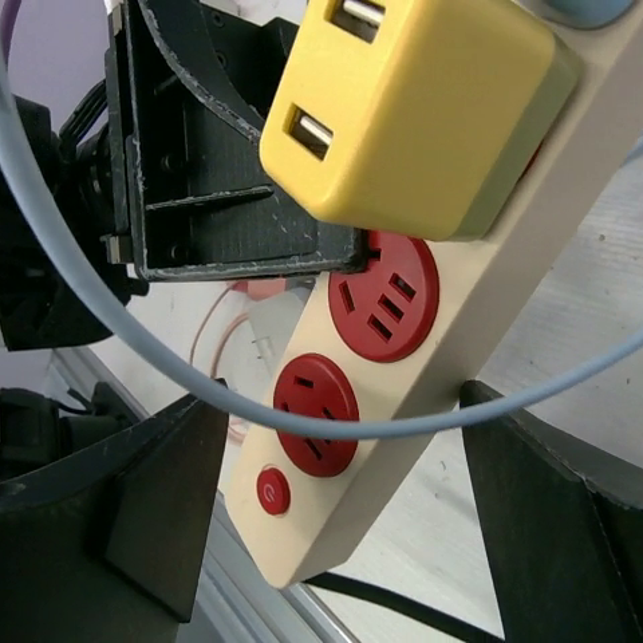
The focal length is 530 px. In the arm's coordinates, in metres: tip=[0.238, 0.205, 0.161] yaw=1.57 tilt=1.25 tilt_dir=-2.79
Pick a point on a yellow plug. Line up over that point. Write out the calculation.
Yellow plug: pixel (415, 107)
Going straight down, the gripper lands at: (343, 393)
Error right in the image ≈ 0.066 m
Error up in the image ≈ 0.034 m
Image right, in the arm's axes = (cos(yaw), sin(yaw)) = (cos(1.57), sin(1.57)) = (0.001, 1.000)
Image up, in the arm's axes = (-sin(yaw), cos(yaw)) = (-1.000, 0.001)
Move = error right × image right + error up × image up = 0.066 × (0.001, 1.000) + 0.034 × (-1.000, 0.001) = (-0.034, 0.066) m
New position = tip + move = (0.238, 0.205) + (-0.034, 0.066) = (0.204, 0.271) m
Length of the move = √((-0.034)² + 0.066²) = 0.074 m
Lined up before the move (within 0.02 m)? 0.074 ≥ 0.02, so no
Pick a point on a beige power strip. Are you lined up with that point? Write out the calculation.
Beige power strip: pixel (636, 59)
Going straight down, the gripper lands at: (343, 393)
Error right in the image ≈ 0.086 m
Error up in the image ≈ 0.054 m
Image right, in the arm's axes = (cos(yaw), sin(yaw)) = (cos(1.57), sin(1.57)) = (0.001, 1.000)
Image up, in the arm's axes = (-sin(yaw), cos(yaw)) = (-1.000, 0.001)
Move = error right × image right + error up × image up = 0.086 × (0.001, 1.000) + 0.054 × (-1.000, 0.001) = (-0.054, 0.086) m
New position = tip + move = (0.238, 0.205) + (-0.054, 0.086) = (0.184, 0.291) m
Length of the move = √((-0.054)² + 0.086²) = 0.102 m
Lined up (within 0.02 m)? 0.102 ≥ 0.02, so no
